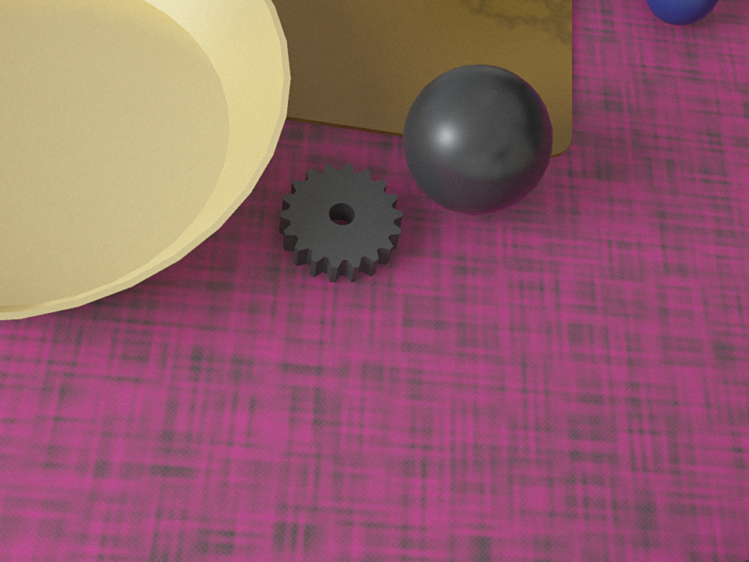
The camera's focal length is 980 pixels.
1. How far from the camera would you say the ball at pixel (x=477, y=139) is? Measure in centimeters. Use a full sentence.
Measured from the camera, the ball at pixel (x=477, y=139) is 40.6cm away.
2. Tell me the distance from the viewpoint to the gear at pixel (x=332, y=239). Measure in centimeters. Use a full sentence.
Looking through the camera, the gear at pixel (x=332, y=239) is about 43.2cm away.
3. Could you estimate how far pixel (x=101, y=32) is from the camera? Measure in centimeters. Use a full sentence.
Seen from the camera, pixel (x=101, y=32) lies at a depth of 48.1cm.
